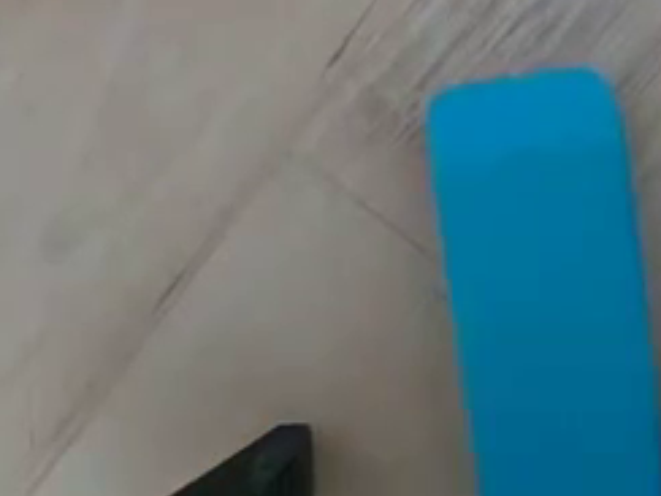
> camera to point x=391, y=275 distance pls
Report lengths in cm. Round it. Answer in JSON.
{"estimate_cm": 10}
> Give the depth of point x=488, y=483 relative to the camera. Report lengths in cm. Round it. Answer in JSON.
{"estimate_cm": 9}
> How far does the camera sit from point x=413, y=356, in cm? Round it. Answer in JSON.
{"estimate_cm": 10}
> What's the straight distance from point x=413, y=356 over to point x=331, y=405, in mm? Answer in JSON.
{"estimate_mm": 11}
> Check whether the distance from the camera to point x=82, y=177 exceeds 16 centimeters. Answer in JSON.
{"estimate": false}
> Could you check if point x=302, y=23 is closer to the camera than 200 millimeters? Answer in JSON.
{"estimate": true}
